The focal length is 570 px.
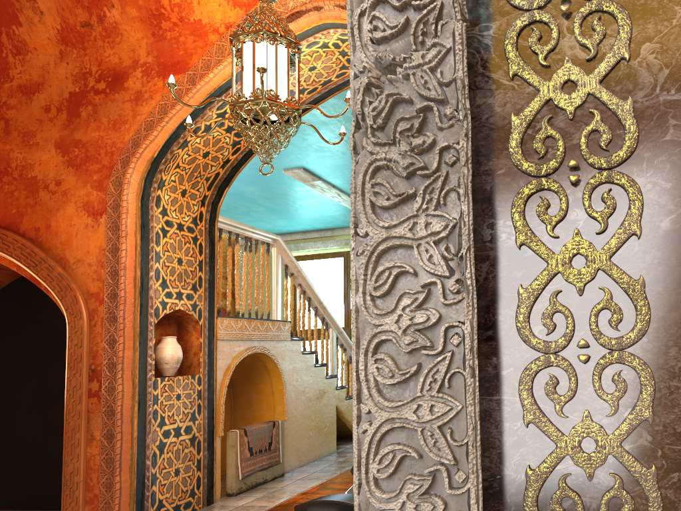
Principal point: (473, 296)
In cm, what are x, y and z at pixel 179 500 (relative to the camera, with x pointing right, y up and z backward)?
(-284, -197, -547)

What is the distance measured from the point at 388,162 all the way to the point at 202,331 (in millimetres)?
5567

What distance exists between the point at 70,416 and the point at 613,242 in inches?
224

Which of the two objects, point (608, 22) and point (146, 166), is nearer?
point (608, 22)

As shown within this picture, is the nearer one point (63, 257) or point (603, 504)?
point (603, 504)

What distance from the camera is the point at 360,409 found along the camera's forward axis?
41.5 inches

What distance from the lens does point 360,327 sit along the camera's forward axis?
1.06 m

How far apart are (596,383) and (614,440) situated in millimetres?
107

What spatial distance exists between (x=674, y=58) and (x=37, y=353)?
7376 millimetres

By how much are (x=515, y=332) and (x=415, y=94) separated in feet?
1.63

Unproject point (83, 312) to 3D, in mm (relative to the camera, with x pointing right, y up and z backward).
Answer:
(-3562, -147, -5129)

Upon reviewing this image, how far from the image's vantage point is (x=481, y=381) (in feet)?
3.61

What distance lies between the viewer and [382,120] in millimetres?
1083

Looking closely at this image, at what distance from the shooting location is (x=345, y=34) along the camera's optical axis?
513 cm

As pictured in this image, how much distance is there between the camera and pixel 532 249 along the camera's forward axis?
110cm

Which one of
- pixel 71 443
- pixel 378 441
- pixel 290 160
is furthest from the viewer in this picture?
pixel 290 160

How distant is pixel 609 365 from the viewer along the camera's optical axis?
105 cm

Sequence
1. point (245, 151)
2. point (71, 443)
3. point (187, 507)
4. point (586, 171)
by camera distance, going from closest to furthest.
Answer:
point (586, 171), point (71, 443), point (187, 507), point (245, 151)

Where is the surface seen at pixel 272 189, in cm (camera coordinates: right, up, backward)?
(-360, 187, -990)

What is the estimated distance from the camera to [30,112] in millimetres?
5479

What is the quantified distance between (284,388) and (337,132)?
344 centimetres

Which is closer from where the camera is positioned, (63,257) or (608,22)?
(608,22)

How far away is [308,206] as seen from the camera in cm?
1115
